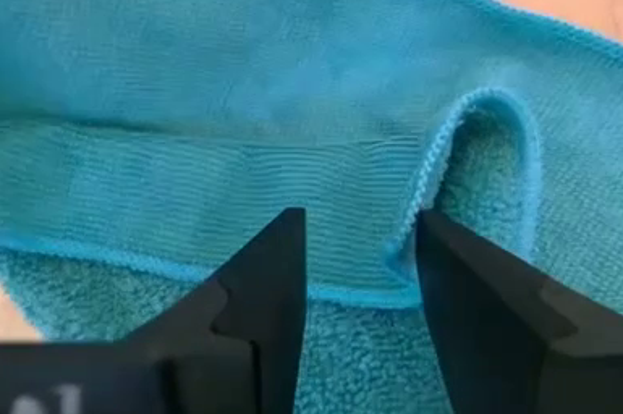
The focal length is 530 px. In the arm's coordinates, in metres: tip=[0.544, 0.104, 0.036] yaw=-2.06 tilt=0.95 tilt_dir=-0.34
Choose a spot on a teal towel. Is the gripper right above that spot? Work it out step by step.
Teal towel: pixel (120, 65)
Spot straight below the gripper: (391, 291)
Error right in the picture ≈ -0.073 m
Error up in the picture ≈ 0.063 m
Picture right, in the arm's axes = (cos(yaw), sin(yaw)) = (cos(-2.06), sin(-2.06)) = (-0.470, -0.883)
Picture up, in the arm's axes = (-sin(yaw), cos(yaw)) = (0.883, -0.470)
Move = error right * picture right + error up * picture up = -0.073 * (-0.470, -0.883) + 0.063 * (0.883, -0.470) = (0.090, 0.035) m
New position = tip + move = (0.544, 0.104) + (0.090, 0.035) = (0.634, 0.139) m
Length of the move = sqrt(0.090^2 + 0.035^2) = 0.097 m
Lined up (within 0.02 m)? 0.097 >= 0.02, so no
